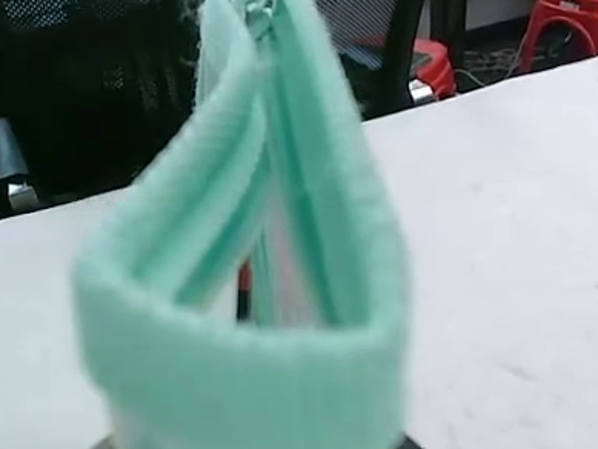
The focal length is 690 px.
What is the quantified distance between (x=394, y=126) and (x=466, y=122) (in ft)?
0.161

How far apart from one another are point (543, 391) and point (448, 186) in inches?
6.38

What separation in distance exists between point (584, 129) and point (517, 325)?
0.599 ft

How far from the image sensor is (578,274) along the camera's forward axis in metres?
0.342

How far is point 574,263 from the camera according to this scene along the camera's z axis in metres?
0.349

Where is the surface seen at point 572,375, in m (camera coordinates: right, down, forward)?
(0.115, 0.064, 0.294)

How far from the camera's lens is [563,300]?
330 mm

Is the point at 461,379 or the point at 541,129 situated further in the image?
the point at 541,129

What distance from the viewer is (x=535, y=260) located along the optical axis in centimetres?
35.5

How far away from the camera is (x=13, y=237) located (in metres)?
0.472

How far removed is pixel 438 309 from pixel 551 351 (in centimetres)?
5.5

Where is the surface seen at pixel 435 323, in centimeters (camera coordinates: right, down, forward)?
(6.5, 4.7, 33.2)

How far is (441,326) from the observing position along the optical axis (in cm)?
33.0

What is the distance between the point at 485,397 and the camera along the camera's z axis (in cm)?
29.3

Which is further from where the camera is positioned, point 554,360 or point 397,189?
point 397,189

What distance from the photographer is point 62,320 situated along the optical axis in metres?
0.387
